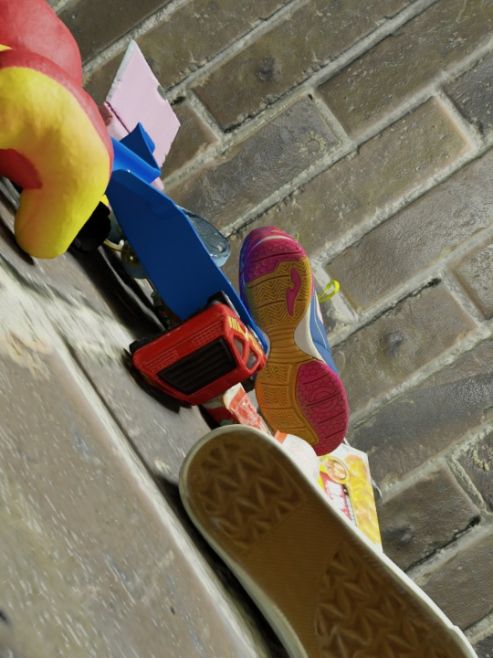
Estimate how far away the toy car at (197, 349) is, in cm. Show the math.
Opposite edges: (152, 386), (249, 328)
Physical size across the line of sight ≈ 8.9 cm
Apparent size = sqrt((249 - 152)^2 + (386 - 328)^2) = 113 px
Focal length ≈ 840 px
Distance = focal length * physical size / apparent size = 840 * 8.9 / 113 = 66.2 cm
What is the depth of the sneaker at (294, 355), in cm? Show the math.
Opposite edges: (255, 228), (317, 455)
Physical size across the line of sight ≈ 23.7 cm
Apparent size = sqrt((317 - 255)^2 + (455 - 228)^2) = 235 px
Distance = focal length * physical size / apparent size = 840 * 23.7 / 235 = 84.7 cm
